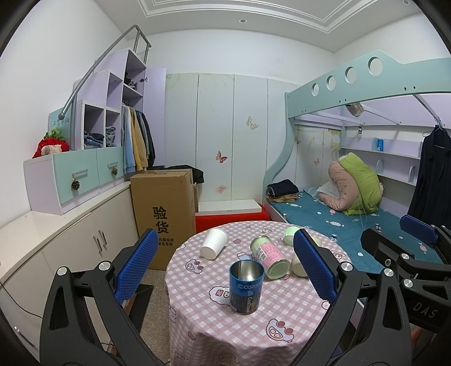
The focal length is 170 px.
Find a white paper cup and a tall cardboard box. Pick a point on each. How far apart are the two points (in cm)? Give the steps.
White paper cup: pixel (214, 246), depth ≈ 48.2 cm
Tall cardboard box: pixel (165, 213), depth ≈ 120.1 cm
Difference in the image plane ≈ 41.2 cm
Depth difference = 120.1 - 48.2 = 71.9 cm
Straight-line distance = √(difference in the image plane² + depth difference²) = √(41.2² + 71.9²) = 82.9 cm
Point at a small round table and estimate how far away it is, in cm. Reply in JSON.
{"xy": [242, 321], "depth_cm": 26.4}
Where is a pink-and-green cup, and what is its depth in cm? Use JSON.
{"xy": [269, 256], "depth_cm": 39.9}
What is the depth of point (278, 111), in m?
1.849
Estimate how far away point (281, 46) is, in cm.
169.4
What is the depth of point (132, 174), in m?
1.326
